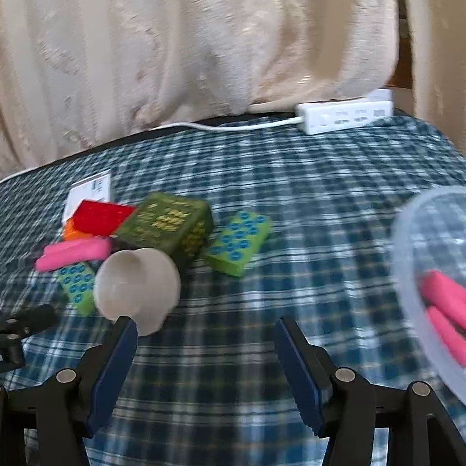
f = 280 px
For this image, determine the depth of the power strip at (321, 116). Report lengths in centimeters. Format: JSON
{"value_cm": 35.5}
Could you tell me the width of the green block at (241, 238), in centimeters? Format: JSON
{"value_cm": 3.4}
